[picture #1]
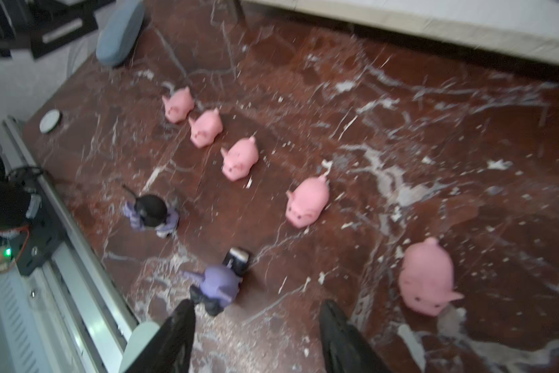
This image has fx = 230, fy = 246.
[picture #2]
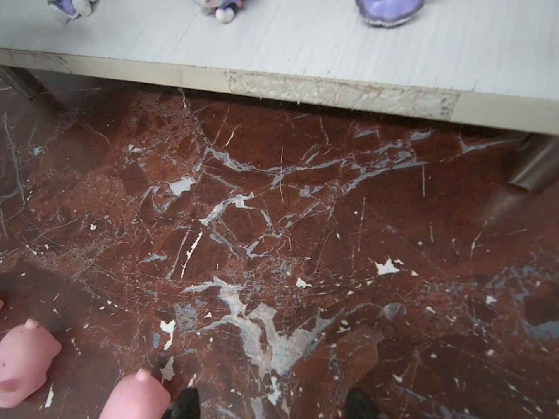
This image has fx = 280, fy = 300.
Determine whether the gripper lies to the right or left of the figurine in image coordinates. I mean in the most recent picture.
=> left
